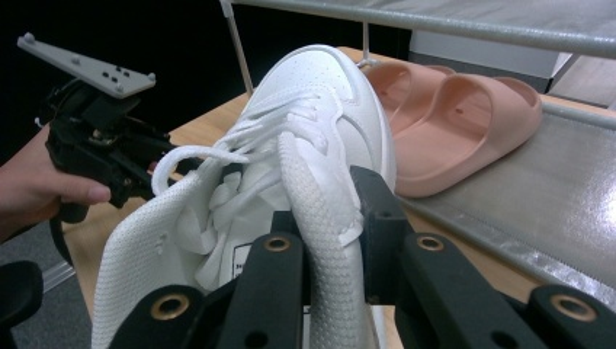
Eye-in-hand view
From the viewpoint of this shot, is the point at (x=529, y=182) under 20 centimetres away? no
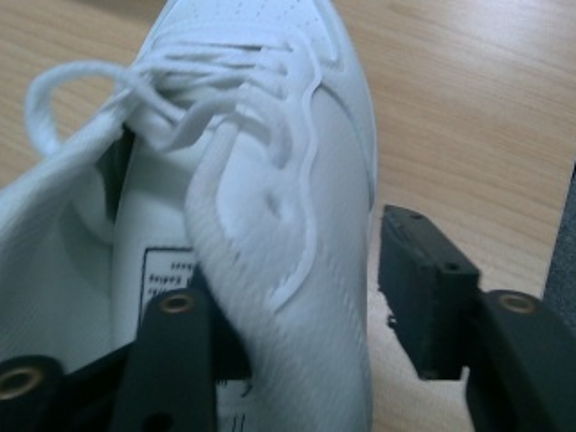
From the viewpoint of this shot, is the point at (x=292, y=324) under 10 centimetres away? yes
